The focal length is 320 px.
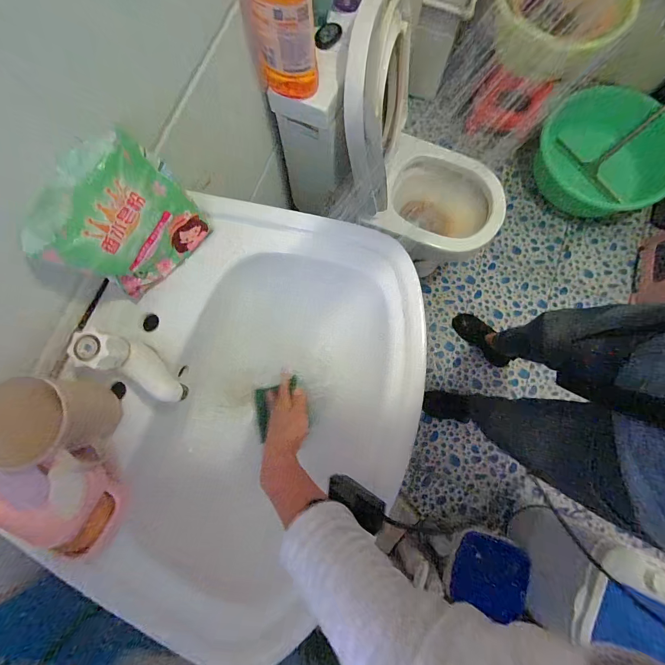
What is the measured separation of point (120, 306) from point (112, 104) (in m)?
0.39

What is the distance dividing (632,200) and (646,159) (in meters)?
0.19

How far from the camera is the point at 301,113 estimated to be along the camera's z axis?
26.36 inches

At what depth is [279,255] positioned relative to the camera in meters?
0.47

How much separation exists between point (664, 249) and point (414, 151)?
1.26 m

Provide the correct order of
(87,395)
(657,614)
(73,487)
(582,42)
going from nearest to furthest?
1. (73,487)
2. (87,395)
3. (657,614)
4. (582,42)

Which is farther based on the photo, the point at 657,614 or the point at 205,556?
the point at 657,614

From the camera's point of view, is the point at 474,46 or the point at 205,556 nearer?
the point at 205,556

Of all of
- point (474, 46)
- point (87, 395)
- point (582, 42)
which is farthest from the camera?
point (474, 46)

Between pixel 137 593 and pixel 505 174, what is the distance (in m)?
1.91

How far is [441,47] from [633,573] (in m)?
1.86

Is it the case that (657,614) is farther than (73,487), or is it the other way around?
(657,614)

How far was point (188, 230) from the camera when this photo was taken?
437mm

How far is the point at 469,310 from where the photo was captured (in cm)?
136.4

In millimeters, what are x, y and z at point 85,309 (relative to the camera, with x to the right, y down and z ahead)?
(-328, -31, 421)

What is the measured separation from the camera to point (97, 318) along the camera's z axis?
423 mm

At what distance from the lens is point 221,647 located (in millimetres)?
364

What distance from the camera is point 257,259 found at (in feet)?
1.55

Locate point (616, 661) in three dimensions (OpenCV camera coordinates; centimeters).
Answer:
(14.4, 16.6, 16.0)

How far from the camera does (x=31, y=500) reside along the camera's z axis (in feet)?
1.14

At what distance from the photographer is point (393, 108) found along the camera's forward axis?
2.844 feet

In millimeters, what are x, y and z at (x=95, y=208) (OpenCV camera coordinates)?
(-248, -131, 333)

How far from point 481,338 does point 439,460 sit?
20.54 inches
